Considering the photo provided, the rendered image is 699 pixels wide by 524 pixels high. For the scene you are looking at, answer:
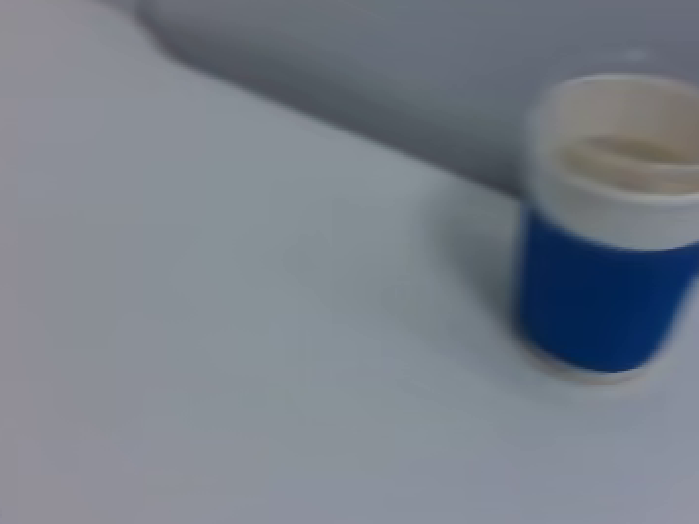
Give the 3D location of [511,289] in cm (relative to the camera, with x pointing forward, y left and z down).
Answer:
(49.6, -6.7, 1.1)

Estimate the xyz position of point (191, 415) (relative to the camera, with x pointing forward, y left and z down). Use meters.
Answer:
(0.415, 0.054, 0.052)

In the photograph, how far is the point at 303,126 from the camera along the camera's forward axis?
585mm

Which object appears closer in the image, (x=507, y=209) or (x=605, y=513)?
(x=605, y=513)

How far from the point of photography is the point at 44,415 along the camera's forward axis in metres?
0.406

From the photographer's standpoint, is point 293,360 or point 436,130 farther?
point 436,130

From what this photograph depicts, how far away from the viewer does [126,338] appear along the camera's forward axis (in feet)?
1.451

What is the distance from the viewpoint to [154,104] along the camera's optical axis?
581 millimetres

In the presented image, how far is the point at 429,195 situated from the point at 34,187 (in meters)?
0.173

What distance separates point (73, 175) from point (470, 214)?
17.5cm

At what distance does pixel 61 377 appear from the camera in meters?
0.421

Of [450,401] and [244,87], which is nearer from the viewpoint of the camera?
[450,401]

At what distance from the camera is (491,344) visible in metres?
0.464

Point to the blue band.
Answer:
[611,301]

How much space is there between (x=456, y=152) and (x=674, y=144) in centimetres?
15.8

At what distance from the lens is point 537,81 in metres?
0.538

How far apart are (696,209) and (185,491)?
0.186 m

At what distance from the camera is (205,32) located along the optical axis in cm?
63.3
